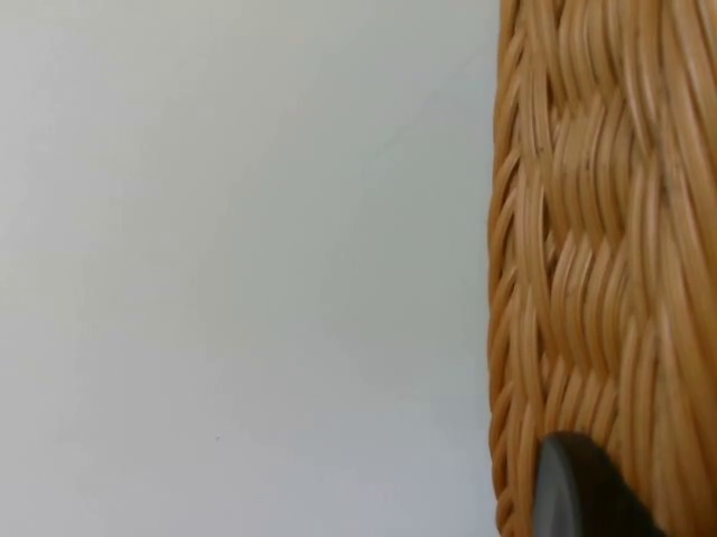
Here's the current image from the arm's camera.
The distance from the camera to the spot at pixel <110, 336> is 24.4 cm.
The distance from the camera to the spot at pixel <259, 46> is 26.3 cm.
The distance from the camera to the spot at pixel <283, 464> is 26.4 cm.
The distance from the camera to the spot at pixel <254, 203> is 26.1 cm.
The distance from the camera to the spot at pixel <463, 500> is 29.0 cm.
